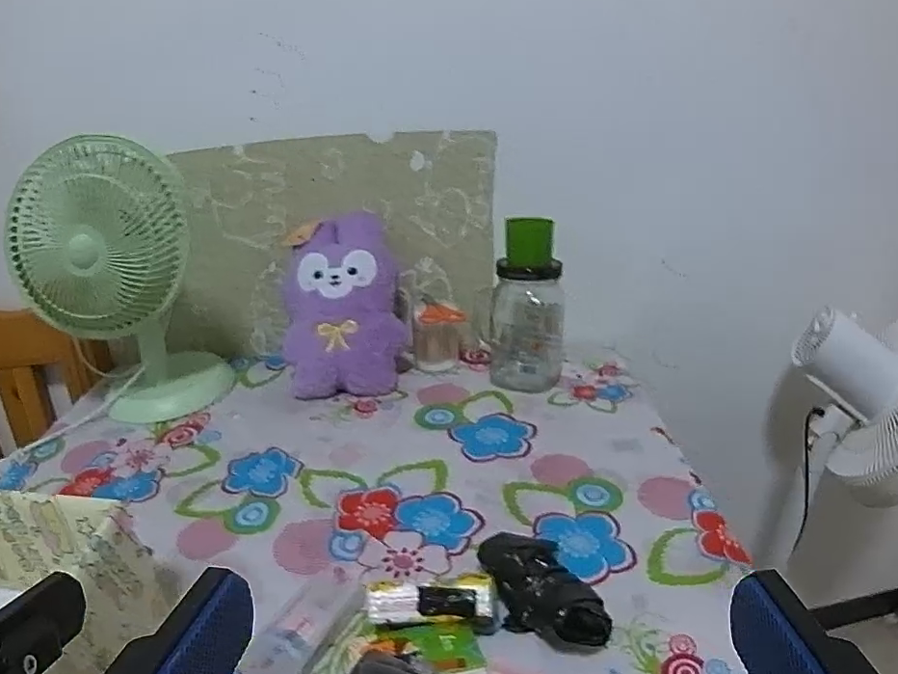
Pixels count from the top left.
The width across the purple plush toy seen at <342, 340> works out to 121 mm.
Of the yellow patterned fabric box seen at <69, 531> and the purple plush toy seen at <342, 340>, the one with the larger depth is the purple plush toy.
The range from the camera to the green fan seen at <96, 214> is 454 mm.
